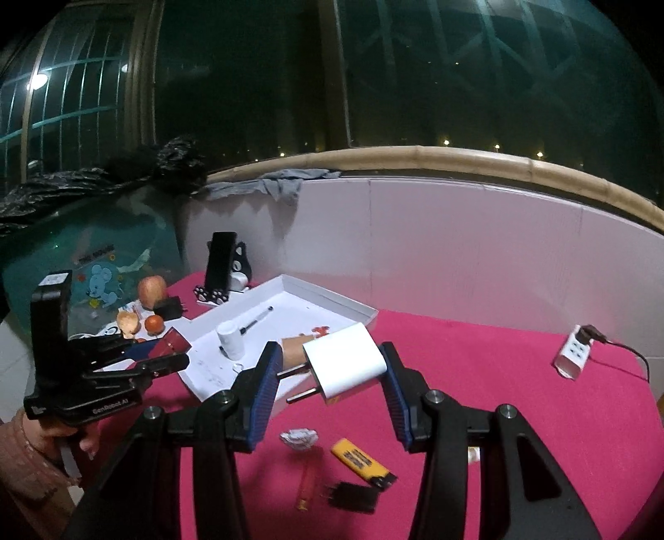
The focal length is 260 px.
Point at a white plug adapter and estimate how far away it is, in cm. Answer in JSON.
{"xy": [344, 366], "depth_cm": 9.7}
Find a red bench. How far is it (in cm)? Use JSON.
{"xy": [519, 366], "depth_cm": 30.3}
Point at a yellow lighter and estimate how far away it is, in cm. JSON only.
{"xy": [360, 459], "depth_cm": 22.1}
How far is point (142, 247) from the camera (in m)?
0.54
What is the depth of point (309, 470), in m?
0.22
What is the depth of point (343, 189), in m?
0.44
